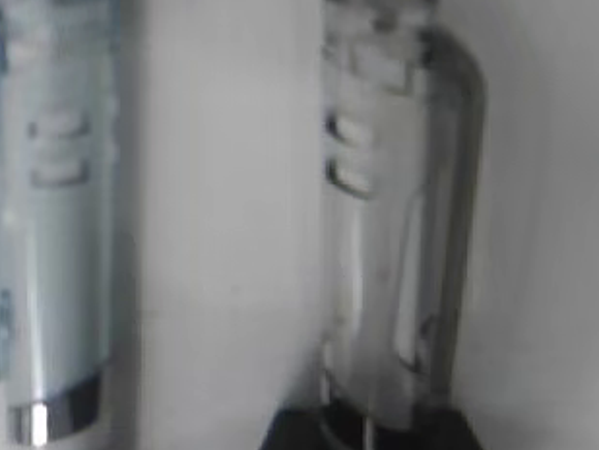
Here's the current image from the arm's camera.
Depth of the point at (237, 274) from the viewer? (in m)
0.110

Along the viewing direction, how far away is the point at (334, 45)? (in m)
0.094

From the camera, how far is the point at (510, 47)? (in m)
0.095

Depth of the point at (493, 249) from the viewer? (in m)
0.106

